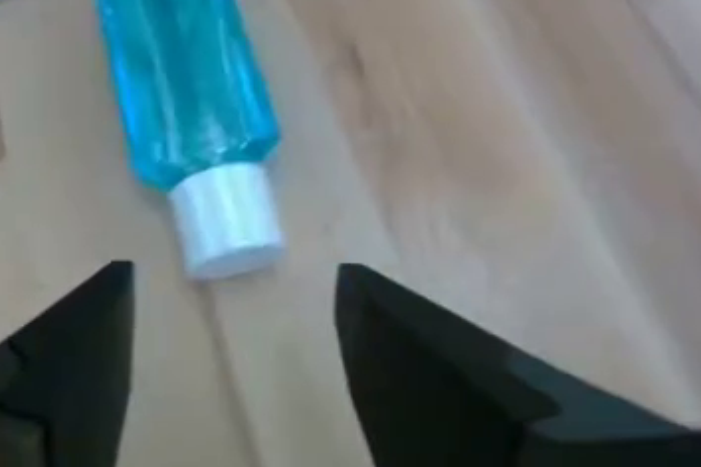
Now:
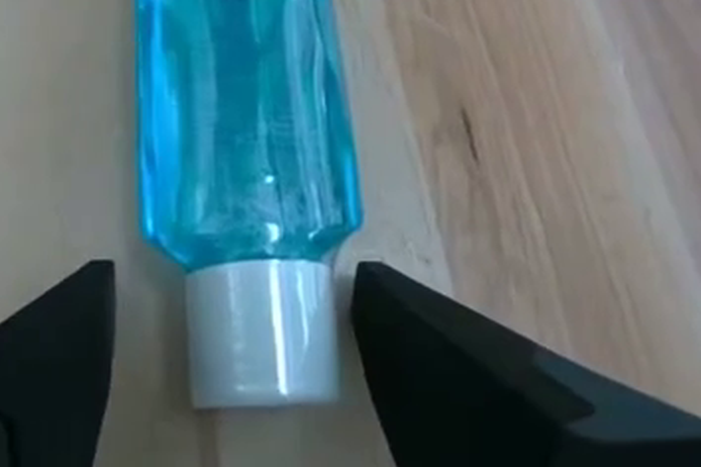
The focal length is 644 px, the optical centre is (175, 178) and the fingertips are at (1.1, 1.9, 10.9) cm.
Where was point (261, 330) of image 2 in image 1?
[218, 211]
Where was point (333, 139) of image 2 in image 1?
[252, 84]
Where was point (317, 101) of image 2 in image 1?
[237, 63]
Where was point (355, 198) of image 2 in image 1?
[271, 117]
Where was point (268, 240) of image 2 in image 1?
[215, 156]
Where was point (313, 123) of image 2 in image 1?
[237, 78]
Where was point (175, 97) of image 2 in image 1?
[135, 83]
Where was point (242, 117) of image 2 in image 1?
[183, 86]
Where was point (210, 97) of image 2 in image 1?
[161, 78]
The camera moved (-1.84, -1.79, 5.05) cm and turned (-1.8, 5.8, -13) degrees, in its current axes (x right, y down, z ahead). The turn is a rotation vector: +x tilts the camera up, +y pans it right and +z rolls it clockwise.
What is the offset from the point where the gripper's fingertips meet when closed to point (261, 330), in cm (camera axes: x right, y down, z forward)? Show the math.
Same point in image 1: (218, 211)
Lens distortion: small
With the camera's turn undone = (218, 211) rotated by (1.8, -5.8, 13) degrees = (147, 192)
Parallax in y = 192 - 330 = -138 px
Pixels from centre = 192 - 178 = 14 px
Depth = (focal length * move down - pixels from centre * move ahead) / parallax = (644 * (-1.79) - 14 * 5.05) / (-138) = (-1152.76 - 70.7) / (-138) = -1223.46 / (-138) = 8.9 cm
Right of the camera = (x - centre x) * depth / focal length = (261 - 175) * 8.9 / 644 = 1.2 cm
Down from the camera = (y - centre y) * depth / focal length = (330 - 178) * 8.9 / 644 = 2.1 cm
Offset = (right, down, depth) - fingertips = (1.2, 2.1, 8.9) - (1.1, 1.9, 10.9) = (0.1, 0.2, -2.0) cm
Between the fingers? yes
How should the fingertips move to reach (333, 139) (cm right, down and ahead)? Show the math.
Same point in image 1: (252, 84)
Lens distortion: small
With the camera's turn undone = (252, 84) rotated by (1.8, -5.8, 13) degrees = (209, 77)
Parallax in x = 209 - 333 = -124 px
Pixels from centre = 209 - 175 = 34 px
Depth = (focal length * move right - pixels from centre * move ahead) / parallax = (644 * (-1.84) - 34 * 5.05) / (-124) = (-1184.96 - 171.7) / (-124) = -1356.66 / (-124) = 10.9 cm
Right of the camera = (x - centre x) * depth / focal length = (333 - 175) * 10.9 / 644 = 2.7 cm
Down from the camera = (y - centre y) * depth / focal length = (139 - 178) * 10.9 / 644 = -0.7 cm
Offset = (right, down, depth) - fingertips = (2.7, -0.7, 10.9) - (1.1, 1.9, 10.9) = (1.6, -2.6, 0.0) cm
Between the fingers? no
